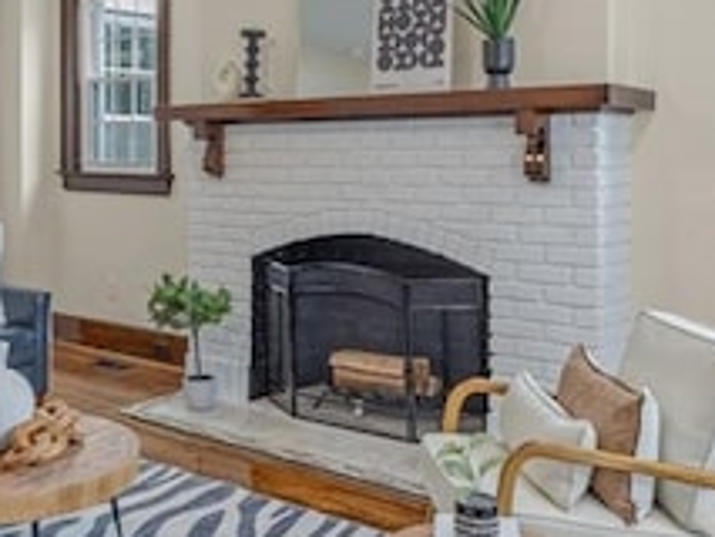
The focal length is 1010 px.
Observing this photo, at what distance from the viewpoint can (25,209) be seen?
6237 mm

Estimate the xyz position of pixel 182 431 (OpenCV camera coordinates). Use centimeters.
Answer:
(-79, 71, 451)

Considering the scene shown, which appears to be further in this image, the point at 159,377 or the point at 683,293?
the point at 159,377

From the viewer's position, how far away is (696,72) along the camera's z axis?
397cm

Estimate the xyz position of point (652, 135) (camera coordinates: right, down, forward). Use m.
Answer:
(1.13, -0.54, 4.09)

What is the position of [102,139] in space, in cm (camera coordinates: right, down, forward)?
(-161, -81, 611)

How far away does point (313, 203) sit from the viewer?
4.64m

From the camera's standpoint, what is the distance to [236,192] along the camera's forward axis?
4.91 m

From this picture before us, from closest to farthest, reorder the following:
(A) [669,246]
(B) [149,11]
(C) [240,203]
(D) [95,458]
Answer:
(D) [95,458] < (A) [669,246] < (C) [240,203] < (B) [149,11]

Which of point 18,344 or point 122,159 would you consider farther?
point 122,159

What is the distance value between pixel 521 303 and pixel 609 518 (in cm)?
153

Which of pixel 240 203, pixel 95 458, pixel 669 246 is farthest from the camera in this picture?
pixel 240 203

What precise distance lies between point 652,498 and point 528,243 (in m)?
1.50

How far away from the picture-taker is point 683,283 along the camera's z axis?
4.11m

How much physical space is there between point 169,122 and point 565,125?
2282 millimetres

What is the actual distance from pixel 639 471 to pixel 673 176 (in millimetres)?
1902

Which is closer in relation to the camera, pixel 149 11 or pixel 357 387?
pixel 357 387

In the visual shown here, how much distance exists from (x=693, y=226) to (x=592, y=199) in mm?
438

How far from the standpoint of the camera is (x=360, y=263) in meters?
4.63

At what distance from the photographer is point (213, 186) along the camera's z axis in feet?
16.4

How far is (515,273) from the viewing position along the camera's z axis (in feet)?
13.5

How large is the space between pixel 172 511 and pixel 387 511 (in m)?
0.75

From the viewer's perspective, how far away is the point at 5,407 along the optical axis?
278 cm
